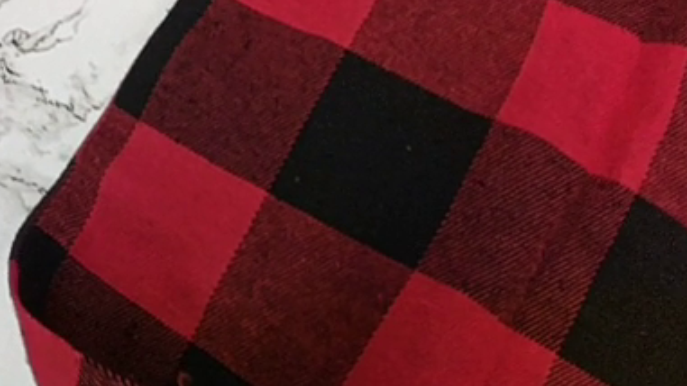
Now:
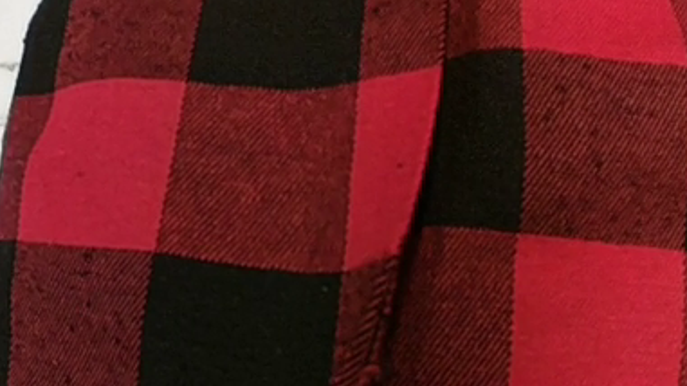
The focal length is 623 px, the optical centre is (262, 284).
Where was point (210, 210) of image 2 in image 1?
out of view
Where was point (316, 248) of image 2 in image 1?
out of view
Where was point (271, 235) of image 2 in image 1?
out of view
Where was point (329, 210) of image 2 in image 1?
out of view
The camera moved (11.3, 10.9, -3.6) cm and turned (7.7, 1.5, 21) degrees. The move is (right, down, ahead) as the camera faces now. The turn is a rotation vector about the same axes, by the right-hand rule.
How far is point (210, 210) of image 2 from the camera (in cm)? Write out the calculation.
Same point in image 1: out of view, so can't triangulate
Depth by eye ≈ 13.4 cm
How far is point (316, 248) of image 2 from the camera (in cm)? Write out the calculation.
Same point in image 1: out of view, so can't triangulate
Depth by eye ≈ 12.8 cm
